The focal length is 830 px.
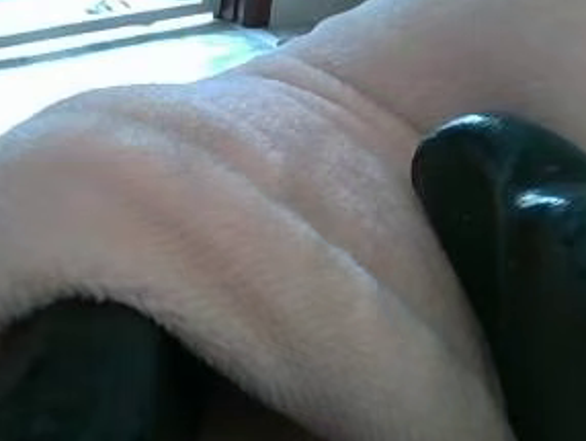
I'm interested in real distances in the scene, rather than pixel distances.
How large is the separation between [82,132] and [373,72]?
4.9 cm

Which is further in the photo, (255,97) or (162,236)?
(255,97)

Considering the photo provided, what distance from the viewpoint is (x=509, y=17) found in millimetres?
109

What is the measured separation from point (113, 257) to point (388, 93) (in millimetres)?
56

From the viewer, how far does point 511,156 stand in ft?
0.267

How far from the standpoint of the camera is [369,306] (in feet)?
0.233

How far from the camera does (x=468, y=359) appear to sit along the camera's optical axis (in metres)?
0.077

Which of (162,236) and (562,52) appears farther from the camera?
(562,52)

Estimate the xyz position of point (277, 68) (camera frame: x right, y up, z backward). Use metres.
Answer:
(-0.002, 0.021, -0.111)

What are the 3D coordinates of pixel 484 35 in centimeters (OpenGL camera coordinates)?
(2.5, 2.4, -10.9)

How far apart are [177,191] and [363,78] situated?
0.158 ft

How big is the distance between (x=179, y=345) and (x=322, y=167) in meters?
0.030

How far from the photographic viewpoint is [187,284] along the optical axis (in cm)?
6.5

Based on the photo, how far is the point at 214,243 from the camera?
0.067 metres

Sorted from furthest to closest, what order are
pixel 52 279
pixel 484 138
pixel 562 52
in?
pixel 562 52 → pixel 484 138 → pixel 52 279

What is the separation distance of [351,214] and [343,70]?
0.034m

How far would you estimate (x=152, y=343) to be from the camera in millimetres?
62

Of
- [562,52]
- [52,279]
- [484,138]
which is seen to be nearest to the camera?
[52,279]

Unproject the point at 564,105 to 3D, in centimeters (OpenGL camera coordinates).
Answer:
(3.3, 1.4, -10.4)

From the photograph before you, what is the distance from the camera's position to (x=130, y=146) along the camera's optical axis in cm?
7.3

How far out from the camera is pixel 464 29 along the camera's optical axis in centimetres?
11.0

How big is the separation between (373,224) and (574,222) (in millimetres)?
21
